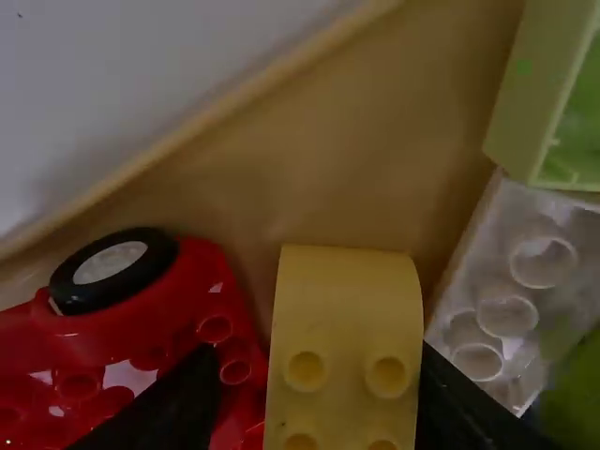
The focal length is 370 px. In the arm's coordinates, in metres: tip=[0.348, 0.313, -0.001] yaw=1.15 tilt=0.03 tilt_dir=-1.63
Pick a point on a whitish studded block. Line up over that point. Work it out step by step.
Whitish studded block: at (507, 310)
Spot straight below the gripper: (309, 361)
Gap right in the image ≈ 0.052 m
Gap up in the image ≈ 0.012 m
Image right, in the arm's axes = (cos(yaw), sin(yaw)) = (cos(1.15), sin(1.15)) = (0.408, 0.913)
Image up, in the arm's axes = (-sin(yaw), cos(yaw)) = (-0.913, 0.408)
Move = gap right × image right + gap up × image up = 0.052 × (0.408, 0.913) + 0.012 × (-0.913, 0.408) = (0.010, 0.052) m
New position = tip + move = (0.348, 0.313) + (0.010, 0.052) = (0.358, 0.365) m
Length of the move = √(0.010² + 0.052²) = 0.053 m
Lined up already (within 0.02 m)? 0.053 ≥ 0.02, so no
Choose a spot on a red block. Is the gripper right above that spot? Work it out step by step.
Red block: at (178, 300)
Spot straight below the gripper: (309, 361)
Gap right in the image ≈ -0.027 m
Gap up in the image ≈ 0.026 m
Image right, in the arm's axes = (cos(yaw), sin(yaw)) = (cos(1.15), sin(1.15)) = (0.408, 0.913)
Image up, in the arm's axes = (-sin(yaw), cos(yaw)) = (-0.913, 0.408)
Move = gap right × image right + gap up × image up = -0.027 × (0.408, 0.913) + 0.026 × (-0.913, 0.408) = (-0.035, -0.014) m
New position = tip + move = (0.348, 0.313) + (-0.035, -0.014) = (0.313, 0.299) m
Length of the move = √((-0.035)² + (-0.014)²) = 0.038 m
Lined up (within 0.02 m)? 0.038 ≥ 0.02, so no
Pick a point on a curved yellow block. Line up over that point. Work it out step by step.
Curved yellow block: at (346, 292)
Spot straight below the gripper: (309, 361)
Gap right in the image ≈ 0.008 m
Gap up in the image ≈ 0.026 m
Image right, in the arm's axes = (cos(yaw), sin(yaw)) = (cos(1.15), sin(1.15)) = (0.408, 0.913)
Image up, in the arm's axes = (-sin(yaw), cos(yaw)) = (-0.913, 0.408)
Move = gap right × image right + gap up × image up = 0.008 × (0.408, 0.913) + 0.026 × (-0.913, 0.408) = (-0.020, 0.018) m
New position = tip + move = (0.348, 0.313) + (-0.020, 0.018) = (0.328, 0.331) m
Length of the move = √((-0.020)² + 0.018²) = 0.027 m
Lined up already (within 0.02 m)? 0.027 ≥ 0.02, so no
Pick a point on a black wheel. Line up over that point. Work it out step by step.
Black wheel: at (112, 270)
Spot straight below the gripper: (309, 361)
Gap right in the image ≈ -0.041 m
Gap up in the image ≈ 0.032 m
Image right, in the arm's axes = (cos(yaw), sin(yaw)) = (cos(1.15), sin(1.15)) = (0.408, 0.913)
Image up, in the arm's axes = (-sin(yaw), cos(yaw)) = (-0.913, 0.408)
Move = gap right × image right + gap up × image up = -0.041 × (0.408, 0.913) + 0.032 × (-0.913, 0.408) = (-0.046, -0.024) m
New position = tip + move = (0.348, 0.313) + (-0.046, -0.024) = (0.302, 0.289) m
Length of the move = √((-0.046)² + (-0.024)²) = 0.052 m
Lined up already (within 0.02 m)? 0.052 ≥ 0.02, so no
